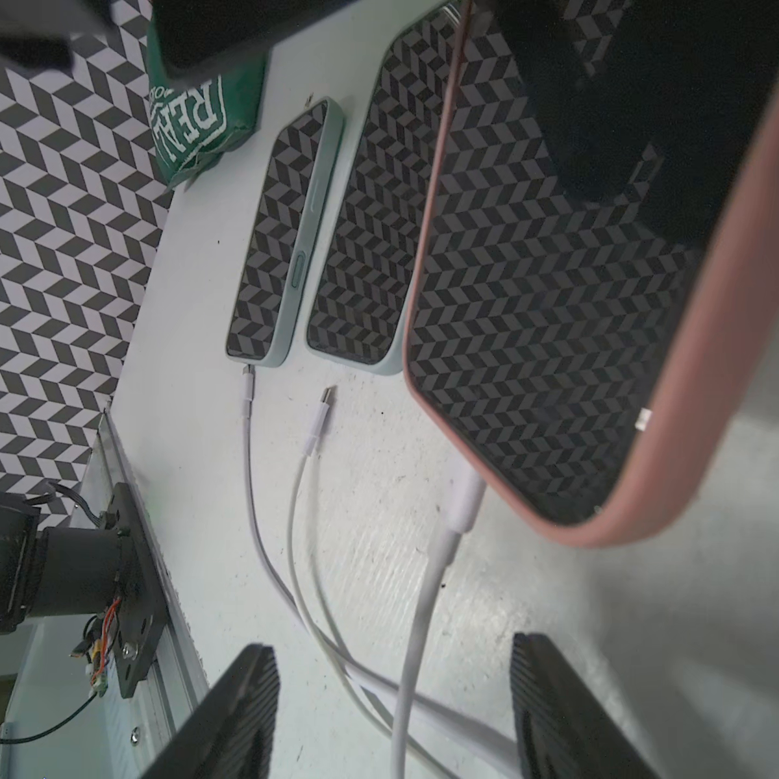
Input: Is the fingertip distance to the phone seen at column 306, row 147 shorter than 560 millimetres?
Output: Yes.
